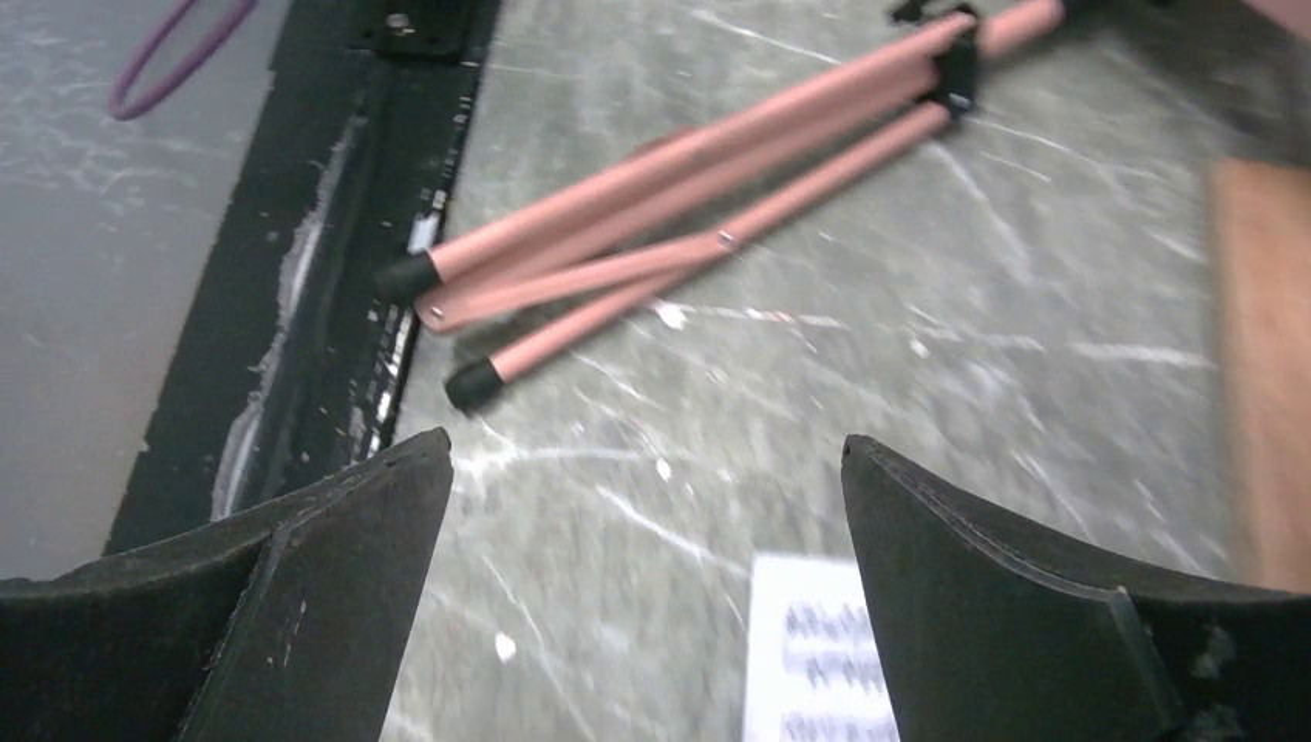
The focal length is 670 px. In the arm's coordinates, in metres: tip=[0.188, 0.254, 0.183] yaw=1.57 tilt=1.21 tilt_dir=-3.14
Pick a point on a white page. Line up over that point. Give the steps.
White page: at (817, 691)
Going straight down, the gripper lands at: (659, 532)
Gap right in the image ≈ 0.069 m
Gap up in the image ≈ -0.067 m
Image right, in the arm's axes = (cos(yaw), sin(yaw)) = (cos(1.57), sin(1.57)) = (0.001, 1.000)
Image up, in the arm's axes = (-sin(yaw), cos(yaw)) = (-1.000, 0.001)
Move = gap right × image right + gap up × image up = 0.069 × (0.001, 1.000) + (-0.067) × (-1.000, 0.001) = (0.067, 0.069) m
Goal = tip + move = (0.188, 0.254) + (0.067, 0.069) = (0.255, 0.323) m
Distance to move = √(0.067² + 0.069²) = 0.096 m
Lined up before moving (within 0.02 m)? 0.096 ≥ 0.02, so no
